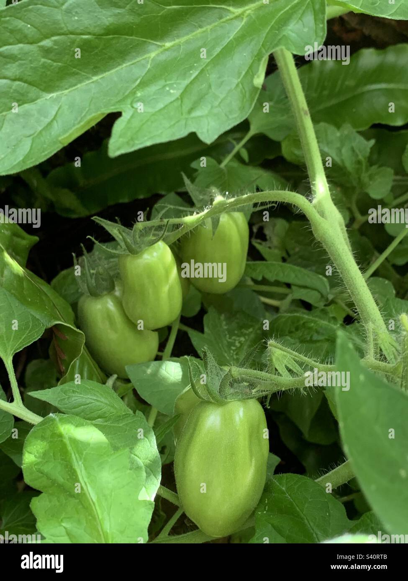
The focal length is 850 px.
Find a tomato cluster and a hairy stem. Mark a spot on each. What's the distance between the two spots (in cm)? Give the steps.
Tomato cluster: at (157, 292), depth ≈ 46.2 cm
Hairy stem: at (337, 476), depth ≈ 42.3 cm
Offset across the image ≈ 12.9 cm
Depth offset = 46.2 - 42.3 = 3.9 cm
Distance = √(offset across the image² + depth offset²) = √(12.9² + 3.9²) = 13.5 cm
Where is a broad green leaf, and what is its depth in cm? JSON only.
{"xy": [129, 174], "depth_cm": 57.7}
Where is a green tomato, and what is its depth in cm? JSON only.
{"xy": [221, 463], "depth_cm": 38.9}
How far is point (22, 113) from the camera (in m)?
0.39
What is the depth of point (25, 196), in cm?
56.2
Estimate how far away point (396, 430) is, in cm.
30.4
